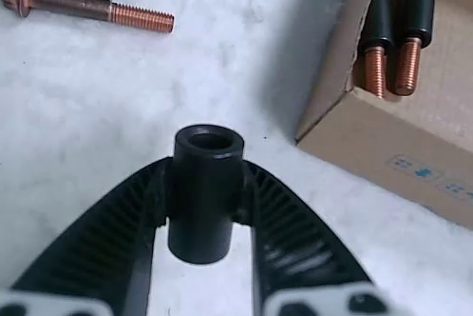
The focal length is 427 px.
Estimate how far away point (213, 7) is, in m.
0.221
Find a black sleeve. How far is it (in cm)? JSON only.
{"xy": [205, 158], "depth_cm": 11.4}
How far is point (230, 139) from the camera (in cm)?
12.7
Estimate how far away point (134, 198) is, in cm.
11.0
